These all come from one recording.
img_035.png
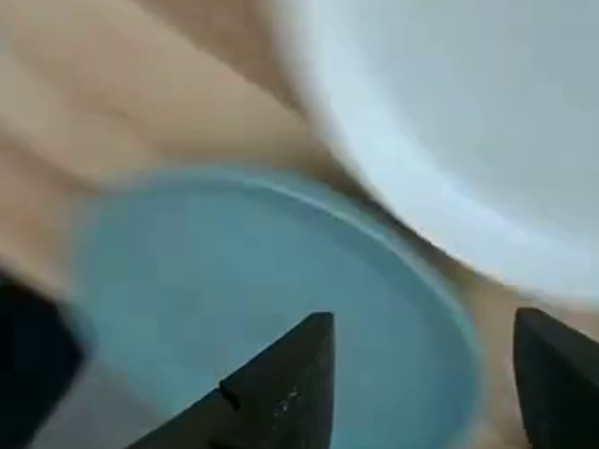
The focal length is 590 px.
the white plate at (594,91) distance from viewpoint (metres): 0.146
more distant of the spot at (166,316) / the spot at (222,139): spot at (166,316)
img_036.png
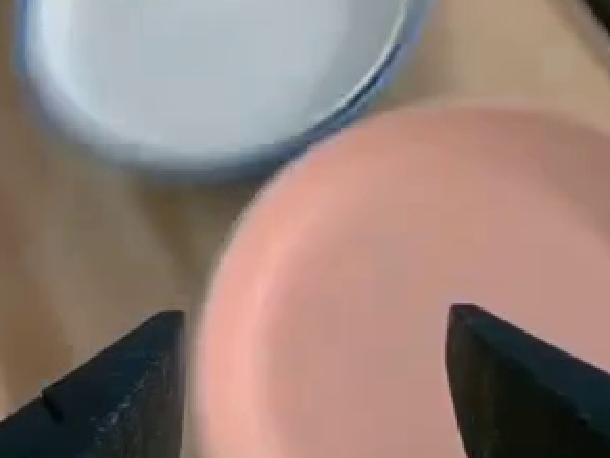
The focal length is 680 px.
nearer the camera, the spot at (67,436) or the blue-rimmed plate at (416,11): spot at (67,436)
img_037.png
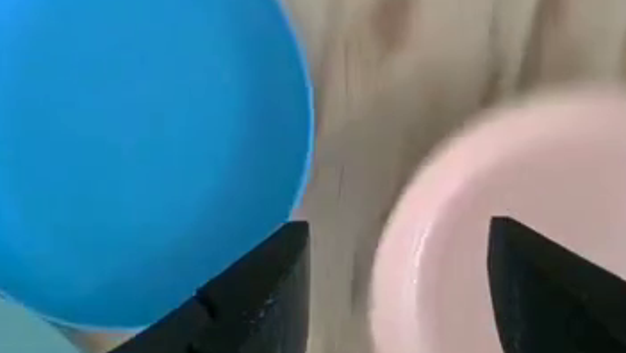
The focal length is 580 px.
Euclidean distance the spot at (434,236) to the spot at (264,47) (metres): 0.119
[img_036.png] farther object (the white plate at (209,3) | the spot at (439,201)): white plate at (209,3)
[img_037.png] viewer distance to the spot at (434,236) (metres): 0.272
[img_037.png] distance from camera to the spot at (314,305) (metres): 0.288
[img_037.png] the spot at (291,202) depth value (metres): 0.264
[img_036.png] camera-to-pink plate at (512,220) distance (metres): 0.257
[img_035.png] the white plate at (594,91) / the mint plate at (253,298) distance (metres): 0.154
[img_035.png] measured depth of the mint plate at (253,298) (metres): 0.247
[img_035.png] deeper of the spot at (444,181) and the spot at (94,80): spot at (94,80)
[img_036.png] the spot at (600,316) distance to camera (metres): 0.244
